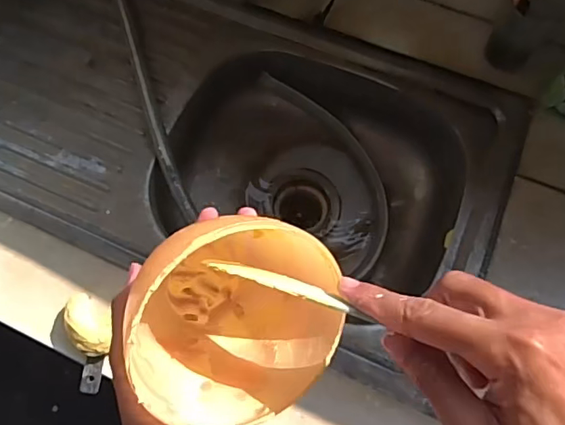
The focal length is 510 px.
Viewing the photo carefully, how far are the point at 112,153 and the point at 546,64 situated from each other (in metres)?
0.543

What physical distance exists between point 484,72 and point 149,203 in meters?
0.459

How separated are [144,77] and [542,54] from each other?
0.493 metres

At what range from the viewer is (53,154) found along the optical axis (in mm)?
612

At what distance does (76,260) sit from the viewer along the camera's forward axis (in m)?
0.560

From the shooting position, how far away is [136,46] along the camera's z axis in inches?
25.85

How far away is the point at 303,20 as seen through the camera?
70.0cm

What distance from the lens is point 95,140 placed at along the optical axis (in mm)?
620

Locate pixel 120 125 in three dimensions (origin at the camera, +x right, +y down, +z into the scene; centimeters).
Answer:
(-20.3, -10.9, 62.8)

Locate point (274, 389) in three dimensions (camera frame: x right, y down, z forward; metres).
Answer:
(-0.005, 0.104, 0.307)

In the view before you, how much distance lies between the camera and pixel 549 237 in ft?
1.983

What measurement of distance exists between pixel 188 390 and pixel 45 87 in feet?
1.660

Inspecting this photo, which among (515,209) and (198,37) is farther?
(198,37)

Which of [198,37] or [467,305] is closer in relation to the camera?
[467,305]

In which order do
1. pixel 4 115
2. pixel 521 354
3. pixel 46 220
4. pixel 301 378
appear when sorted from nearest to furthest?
1. pixel 521 354
2. pixel 301 378
3. pixel 46 220
4. pixel 4 115

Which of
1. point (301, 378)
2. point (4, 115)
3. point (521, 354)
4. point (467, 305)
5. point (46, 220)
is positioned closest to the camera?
point (521, 354)

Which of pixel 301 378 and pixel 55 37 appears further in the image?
pixel 55 37

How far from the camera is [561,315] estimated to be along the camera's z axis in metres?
0.230

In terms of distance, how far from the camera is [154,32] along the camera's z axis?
673 mm

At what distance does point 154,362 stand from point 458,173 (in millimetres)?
482

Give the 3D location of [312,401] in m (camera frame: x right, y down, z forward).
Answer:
(0.030, 0.199, 0.552)

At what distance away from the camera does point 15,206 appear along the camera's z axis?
22.62 inches

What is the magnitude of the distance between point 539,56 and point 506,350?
1.803 ft
